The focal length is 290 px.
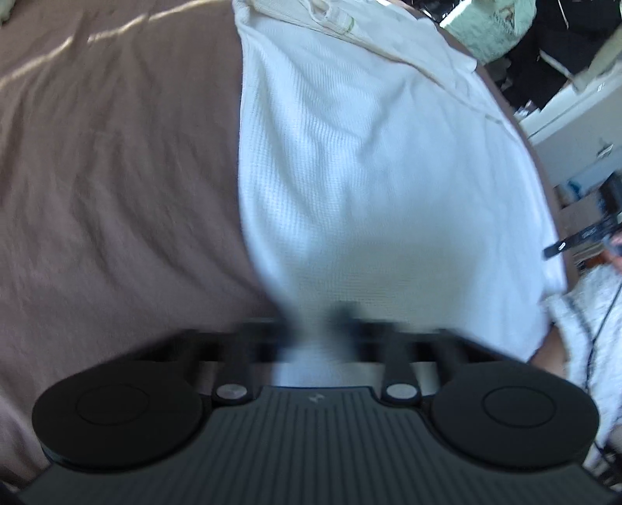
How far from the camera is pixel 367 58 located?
0.287 metres

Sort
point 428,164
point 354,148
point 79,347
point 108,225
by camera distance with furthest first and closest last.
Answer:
point 428,164 > point 354,148 > point 108,225 > point 79,347

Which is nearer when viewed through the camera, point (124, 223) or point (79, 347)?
point (79, 347)

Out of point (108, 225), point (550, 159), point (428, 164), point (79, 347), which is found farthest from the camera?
point (550, 159)

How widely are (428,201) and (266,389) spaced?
0.230m

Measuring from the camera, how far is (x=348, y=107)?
9.24 inches

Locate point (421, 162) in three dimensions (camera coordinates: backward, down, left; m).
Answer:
(-0.266, -0.082, -0.108)

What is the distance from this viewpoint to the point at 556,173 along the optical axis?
6.597ft

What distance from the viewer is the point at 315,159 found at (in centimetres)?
19.7

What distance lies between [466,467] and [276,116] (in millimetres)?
215

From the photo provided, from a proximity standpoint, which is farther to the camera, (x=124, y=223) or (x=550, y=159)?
(x=550, y=159)

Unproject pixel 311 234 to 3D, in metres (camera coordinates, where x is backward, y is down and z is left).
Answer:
(-0.177, -0.006, 0.001)

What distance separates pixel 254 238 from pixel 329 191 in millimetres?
64

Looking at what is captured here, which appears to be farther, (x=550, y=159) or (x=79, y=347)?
(x=550, y=159)

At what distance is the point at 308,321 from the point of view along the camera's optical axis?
0.158 metres

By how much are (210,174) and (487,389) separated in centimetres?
17.2

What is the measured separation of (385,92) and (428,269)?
19.2cm

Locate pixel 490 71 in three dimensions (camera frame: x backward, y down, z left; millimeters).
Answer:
(-1378, -1125, -1157)

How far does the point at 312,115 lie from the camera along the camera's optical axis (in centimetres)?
20.4

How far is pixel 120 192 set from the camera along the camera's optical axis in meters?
0.137

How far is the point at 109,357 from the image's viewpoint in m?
0.109

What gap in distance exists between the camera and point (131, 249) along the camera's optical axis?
132 mm

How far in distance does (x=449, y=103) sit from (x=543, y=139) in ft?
9.603
